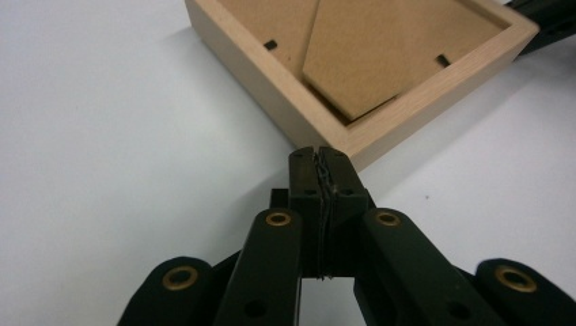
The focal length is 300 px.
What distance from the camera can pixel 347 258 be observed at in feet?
0.25

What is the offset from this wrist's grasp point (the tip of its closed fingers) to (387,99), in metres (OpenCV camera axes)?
(0.031, -0.033, 0.005)

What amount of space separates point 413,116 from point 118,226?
0.12m

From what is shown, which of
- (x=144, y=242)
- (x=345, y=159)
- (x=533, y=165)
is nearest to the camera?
(x=345, y=159)

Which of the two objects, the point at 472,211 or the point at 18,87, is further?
the point at 18,87

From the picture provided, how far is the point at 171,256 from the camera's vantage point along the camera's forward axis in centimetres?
11.1

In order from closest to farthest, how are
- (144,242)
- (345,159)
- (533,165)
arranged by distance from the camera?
(345,159)
(144,242)
(533,165)

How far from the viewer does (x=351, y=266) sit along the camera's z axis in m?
0.08

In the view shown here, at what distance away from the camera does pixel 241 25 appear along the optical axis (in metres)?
0.13

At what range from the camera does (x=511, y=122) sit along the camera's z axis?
0.15m

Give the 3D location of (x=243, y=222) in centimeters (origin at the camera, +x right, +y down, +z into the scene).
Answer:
(-1.8, 2.4, 11.8)

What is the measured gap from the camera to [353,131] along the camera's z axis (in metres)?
0.11

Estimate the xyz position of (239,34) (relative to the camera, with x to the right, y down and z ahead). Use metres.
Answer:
(-0.021, -0.056, 0.129)

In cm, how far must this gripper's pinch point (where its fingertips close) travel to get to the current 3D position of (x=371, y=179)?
3.1

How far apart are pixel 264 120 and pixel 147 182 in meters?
0.06

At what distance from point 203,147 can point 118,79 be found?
0.06 m

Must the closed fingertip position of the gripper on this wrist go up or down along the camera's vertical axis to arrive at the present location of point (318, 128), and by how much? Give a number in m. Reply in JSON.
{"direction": "up", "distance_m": 0.020}

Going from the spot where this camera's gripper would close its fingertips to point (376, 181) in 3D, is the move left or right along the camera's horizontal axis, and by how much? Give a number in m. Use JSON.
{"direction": "right", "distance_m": 0.029}

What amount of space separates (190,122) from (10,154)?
0.261 feet

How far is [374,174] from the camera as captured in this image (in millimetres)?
130

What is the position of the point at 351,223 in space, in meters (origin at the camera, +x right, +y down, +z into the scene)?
(0.016, 0.015, 0.074)

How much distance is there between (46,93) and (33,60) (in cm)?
2.8

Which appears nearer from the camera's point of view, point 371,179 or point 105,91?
point 371,179

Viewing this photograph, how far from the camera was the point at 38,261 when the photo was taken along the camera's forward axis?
109mm

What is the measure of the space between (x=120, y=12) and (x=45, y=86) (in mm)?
64

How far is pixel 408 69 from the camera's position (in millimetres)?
126
